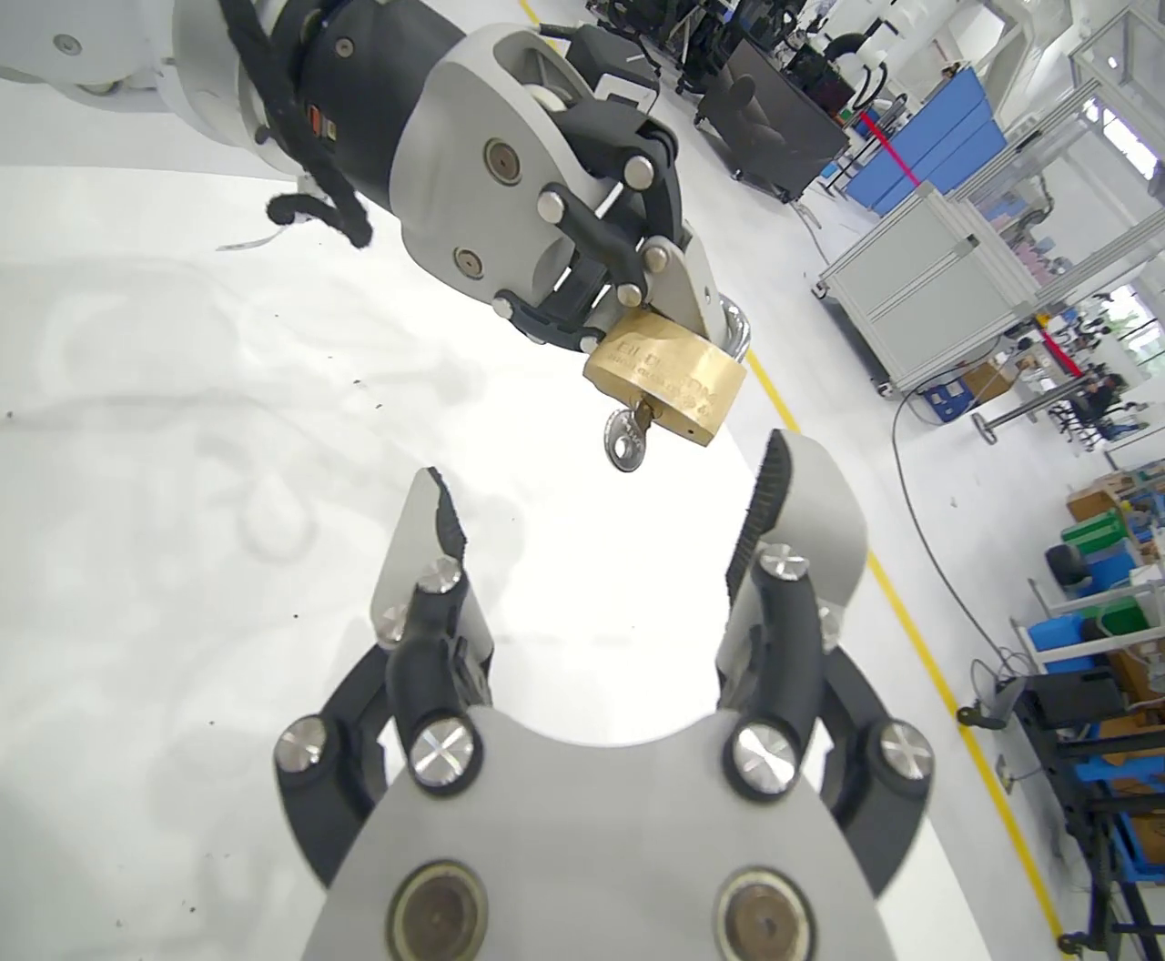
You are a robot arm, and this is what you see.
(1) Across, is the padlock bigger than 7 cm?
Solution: No
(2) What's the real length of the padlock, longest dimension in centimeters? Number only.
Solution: 4.9
